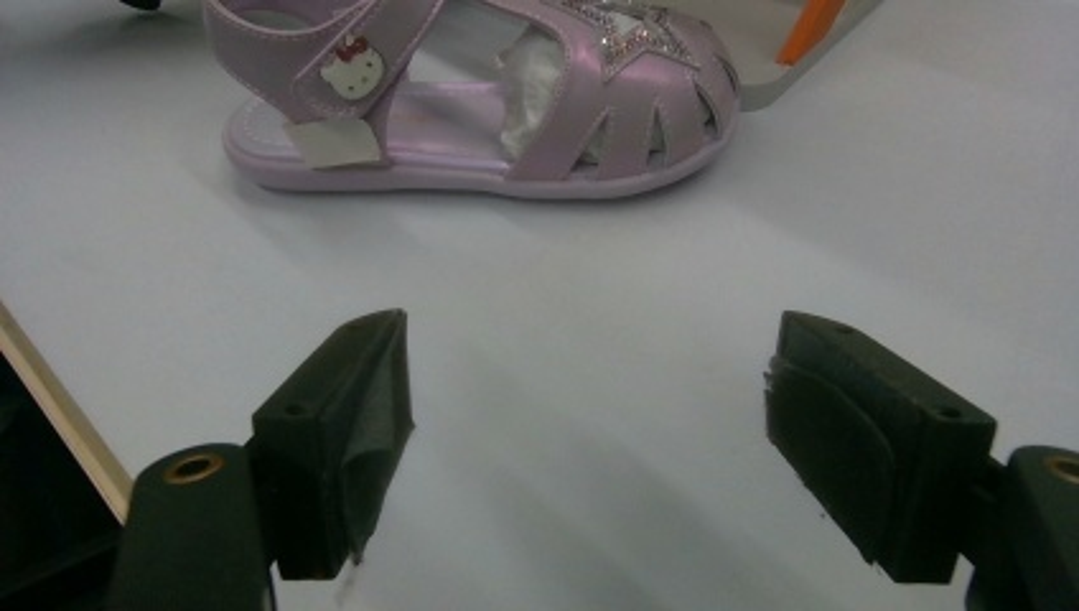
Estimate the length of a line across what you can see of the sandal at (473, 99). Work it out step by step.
Physical size ≈ 14.9 cm
Opposite edges: (260, 99), (736, 99)
Apparent size = 736 − 260 = 476 px
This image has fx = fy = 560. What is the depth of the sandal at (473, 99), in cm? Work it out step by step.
Depth = focal length × physical size ÷ apparent size = 560 × 14.9 ÷ 476 = 17.5 cm
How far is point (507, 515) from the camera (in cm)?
12.4
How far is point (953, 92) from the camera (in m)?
0.24
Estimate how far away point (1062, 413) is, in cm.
14.4
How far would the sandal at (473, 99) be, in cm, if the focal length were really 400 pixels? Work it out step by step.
Depth = focal length × physical size ÷ apparent size = 400 × 14.9 ÷ 476 = 12.5 cm
